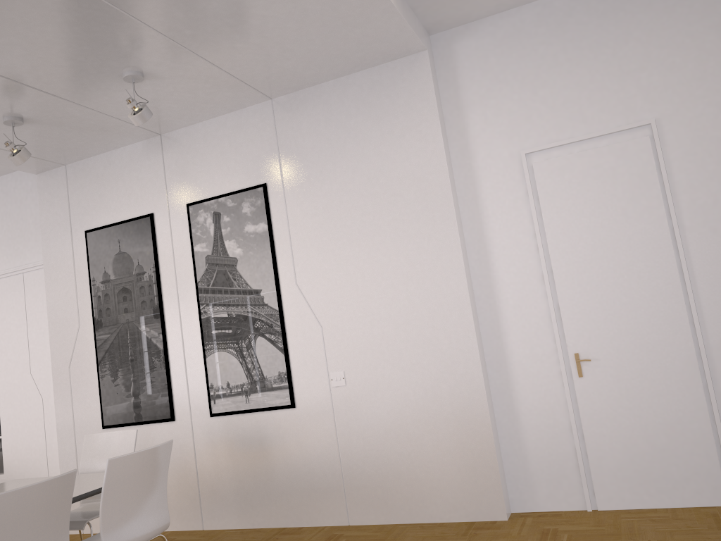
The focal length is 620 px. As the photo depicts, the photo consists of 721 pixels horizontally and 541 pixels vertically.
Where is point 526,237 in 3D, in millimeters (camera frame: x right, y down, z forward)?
(1160, -138, 4366)

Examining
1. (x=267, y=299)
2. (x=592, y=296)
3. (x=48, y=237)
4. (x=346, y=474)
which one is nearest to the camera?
(x=592, y=296)

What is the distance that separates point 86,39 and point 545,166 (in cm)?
306

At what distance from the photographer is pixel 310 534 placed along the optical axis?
4.47 meters

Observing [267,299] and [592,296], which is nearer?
[592,296]

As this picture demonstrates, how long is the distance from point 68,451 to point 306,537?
8.37 ft

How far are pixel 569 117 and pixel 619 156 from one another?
1.43 feet

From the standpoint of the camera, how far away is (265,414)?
487 cm

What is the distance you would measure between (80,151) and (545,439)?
4.54 meters

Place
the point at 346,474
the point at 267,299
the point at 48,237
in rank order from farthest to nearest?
the point at 48,237, the point at 267,299, the point at 346,474

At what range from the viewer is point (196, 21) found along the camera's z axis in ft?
12.3

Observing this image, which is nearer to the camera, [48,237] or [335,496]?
[335,496]

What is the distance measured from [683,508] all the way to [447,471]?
147 centimetres

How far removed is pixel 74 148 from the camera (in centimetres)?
548

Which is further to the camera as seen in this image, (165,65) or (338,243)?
(338,243)

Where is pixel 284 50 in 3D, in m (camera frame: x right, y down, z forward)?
(-0.52, -1.41, 4.25)

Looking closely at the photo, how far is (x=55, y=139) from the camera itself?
205 inches

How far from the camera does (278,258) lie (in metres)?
4.92

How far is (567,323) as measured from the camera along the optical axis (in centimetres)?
420

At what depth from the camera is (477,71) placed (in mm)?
4580

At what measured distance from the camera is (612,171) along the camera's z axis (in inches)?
164

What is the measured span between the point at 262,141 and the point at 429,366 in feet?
7.30

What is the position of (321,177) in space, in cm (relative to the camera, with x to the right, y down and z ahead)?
(-30, -62, 483)
